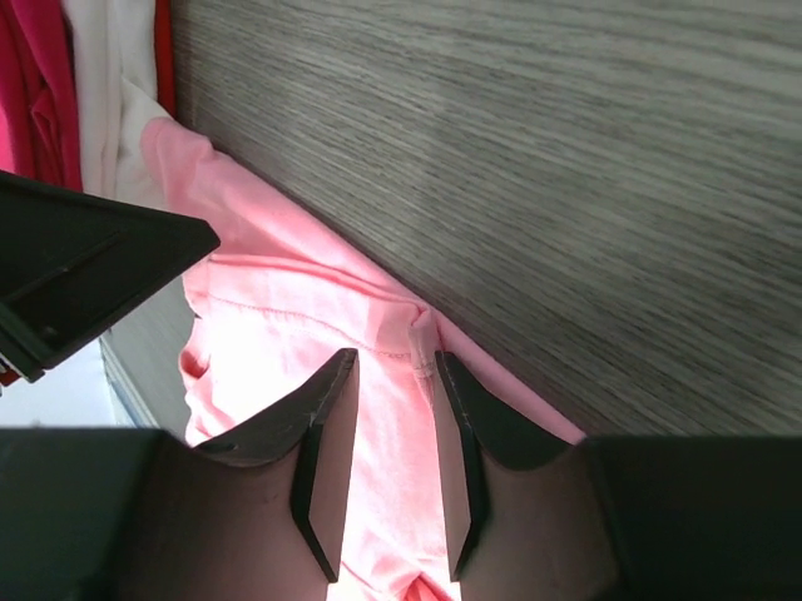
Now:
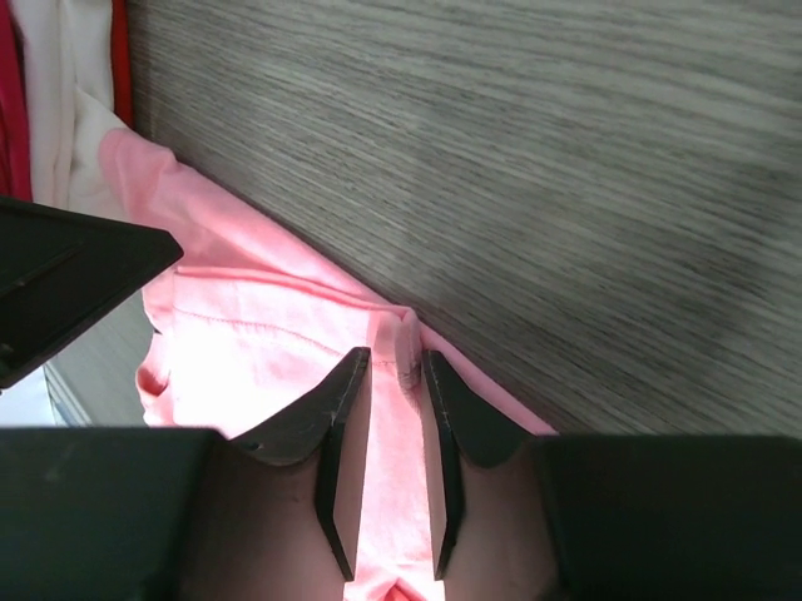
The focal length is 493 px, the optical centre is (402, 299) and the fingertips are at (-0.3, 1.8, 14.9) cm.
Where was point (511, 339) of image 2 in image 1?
[539, 333]
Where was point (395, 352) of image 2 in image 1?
[414, 345]
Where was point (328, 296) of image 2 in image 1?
[354, 286]
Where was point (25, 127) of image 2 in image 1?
[75, 115]
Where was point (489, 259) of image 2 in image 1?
[517, 248]
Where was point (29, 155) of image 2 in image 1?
[79, 143]
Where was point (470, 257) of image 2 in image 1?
[498, 245]
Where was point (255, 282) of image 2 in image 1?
[285, 270]
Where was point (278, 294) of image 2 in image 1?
[307, 283]
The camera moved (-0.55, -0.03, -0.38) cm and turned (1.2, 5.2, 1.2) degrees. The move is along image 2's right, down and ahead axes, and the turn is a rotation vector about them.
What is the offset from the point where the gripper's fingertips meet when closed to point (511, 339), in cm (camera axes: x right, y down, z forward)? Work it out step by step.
Same point in image 1: (539, 333)
Lens distortion: small
With the camera's turn undone = (539, 333) rotated by (-1.2, -5.2, -1.2) degrees = (493, 340)
Shift in x = 493 - 511 = -18 px
Pixels from centre = 493 - 402 = 91 px
Depth = (focal length * move right - pixels from centre * move ahead) / shift = (493 * (-0.55) - 91 * (-0.38)) / (-18) = (-271.15 - (-34.58)) / (-18) = -236.57 / (-18) = 13.1 cm
Right of the camera = (x - centre x) * depth / focal length = (511 - 402) * 13.1 / 493 = 2.9 cm
Down from the camera = (y - centre y) * depth / focal length = (339 - 299) * 13.1 / 493 = 1.1 cm
From the fingertips = (right, down, depth) - fingertips = (2.9, 1.1, 13.1) - (-0.3, 1.8, 14.9) = (3.2, -0.7, -1.8) cm
Between the fingers? no
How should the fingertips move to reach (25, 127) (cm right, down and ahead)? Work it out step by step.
Same point in image 1: (75, 115)
Lens distortion: small
With the camera's turn undone = (75, 115) rotated by (-1.2, -5.2, -1.2) degrees = (5, 122)
Shift in x = 5 - 25 = -20 px
Pixels from centre = 5 - 402 = -397 px
Depth = (focal length * move right - pixels from centre * move ahead) / shift = (493 * (-0.55) - (-397) * (-0.38)) / (-20) = (-271.15 - 150.86) / (-20) = -422.01 / (-20) = 21.1 cm
Right of the camera ≈ -16.4 cm
Down from the camera ≈ -7.5 cm
From the fingertips = (right, down, depth) - fingertips = (-16.4, -7.5, 21.1) - (-0.3, 1.8, 14.9) = (-16.1, -9.3, 6.2) cm
Between the fingers? no
